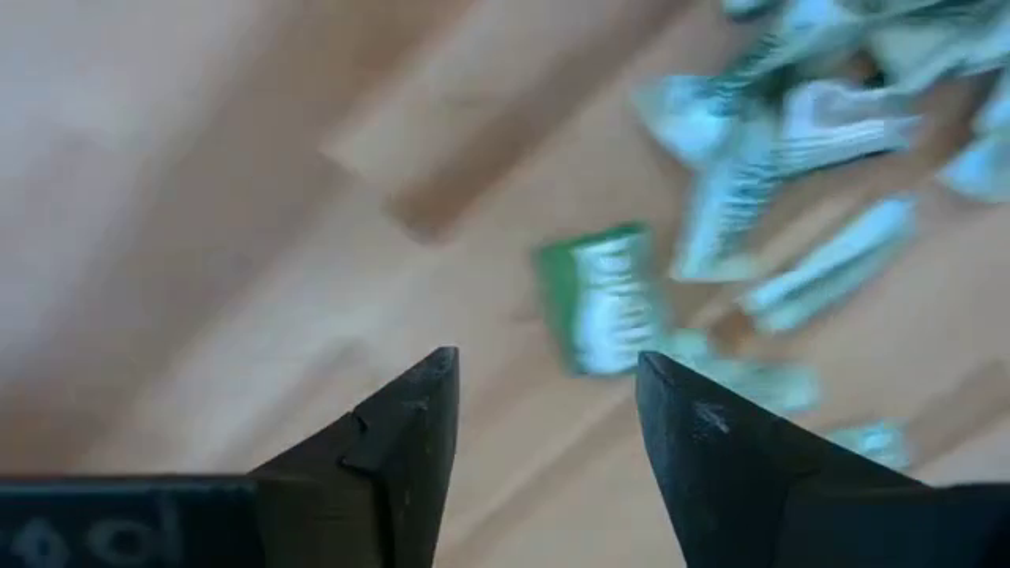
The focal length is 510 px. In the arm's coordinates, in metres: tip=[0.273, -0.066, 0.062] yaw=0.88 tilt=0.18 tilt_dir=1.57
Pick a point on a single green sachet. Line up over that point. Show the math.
Single green sachet: pixel (603, 300)
Spot straight below the gripper: (512, 299)
Gap right in the image ≈ 0.029 m
Gap up in the image ≈ 0.001 m
Image right, in the arm's axes = (cos(yaw), sin(yaw)) = (cos(0.88), sin(0.88)) = (0.637, 0.771)
Image up, in the arm's axes = (-sin(yaw), cos(yaw)) = (-0.771, 0.637)
Move = gap right × image right + gap up × image up = 0.029 × (0.637, 0.771) + 0.001 × (-0.771, 0.637) = (0.018, 0.023) m
Goal = tip + move = (0.273, -0.066) + (0.018, 0.023) = (0.291, -0.043) m
Length of the move = √(0.018² + 0.023²) = 0.029 m
Already lined up (within 0.02 m)? 0.029 ≥ 0.02, so no
